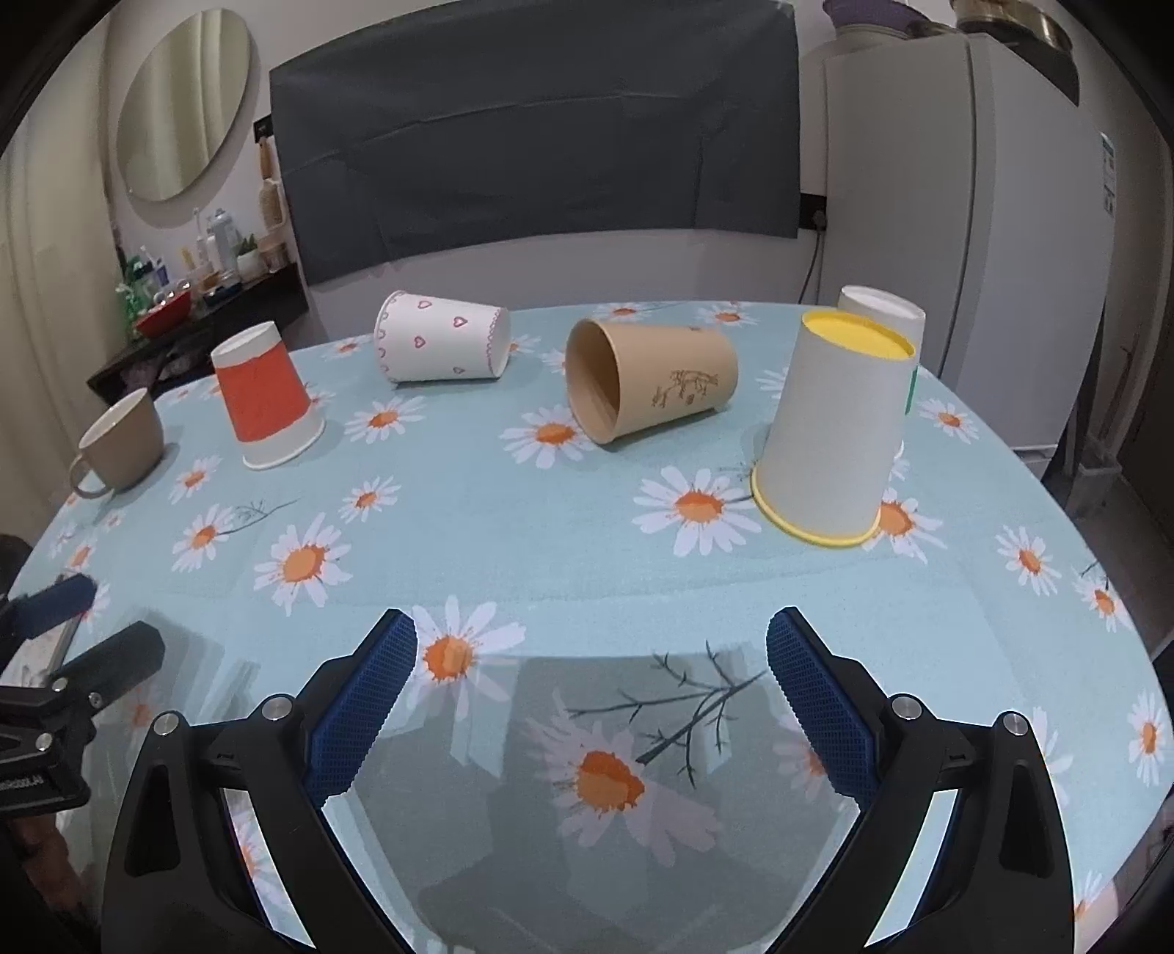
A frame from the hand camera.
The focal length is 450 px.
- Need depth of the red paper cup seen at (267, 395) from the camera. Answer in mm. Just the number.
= 246
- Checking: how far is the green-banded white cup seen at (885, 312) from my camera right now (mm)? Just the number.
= 185
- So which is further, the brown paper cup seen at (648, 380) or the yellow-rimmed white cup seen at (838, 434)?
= brown paper cup
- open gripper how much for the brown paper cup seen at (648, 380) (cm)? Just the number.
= 5.8
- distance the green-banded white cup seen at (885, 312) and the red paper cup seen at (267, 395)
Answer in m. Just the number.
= 0.379
